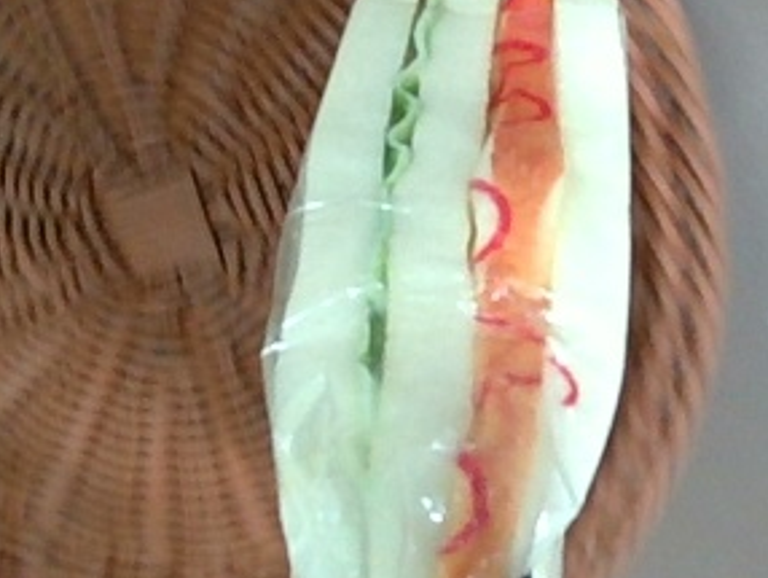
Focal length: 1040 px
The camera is 29 cm above the work surface.
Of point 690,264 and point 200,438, point 200,438 is lower.
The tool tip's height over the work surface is 15 cm.
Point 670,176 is 6 cm above the work surface.
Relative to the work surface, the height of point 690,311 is 6 cm.
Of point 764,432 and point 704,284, point 704,284 is higher.
